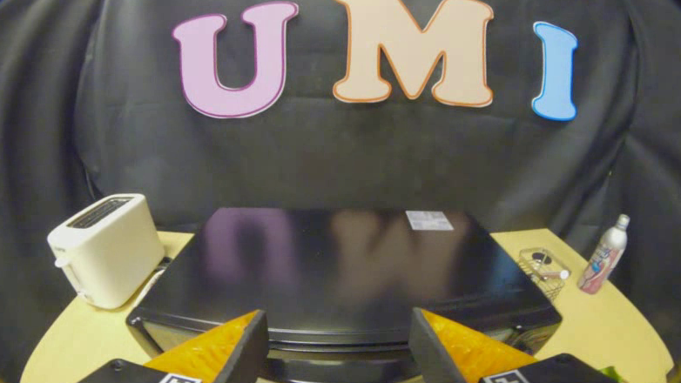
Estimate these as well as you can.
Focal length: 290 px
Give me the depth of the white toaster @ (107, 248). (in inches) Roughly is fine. 13 in
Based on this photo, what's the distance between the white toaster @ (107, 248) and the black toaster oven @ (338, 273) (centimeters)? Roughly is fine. 39 cm
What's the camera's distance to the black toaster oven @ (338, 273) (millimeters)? 220 mm
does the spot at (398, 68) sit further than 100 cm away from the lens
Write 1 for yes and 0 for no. 0
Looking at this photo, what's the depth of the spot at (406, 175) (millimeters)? 639 mm
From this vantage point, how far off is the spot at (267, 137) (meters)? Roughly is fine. 0.61 m
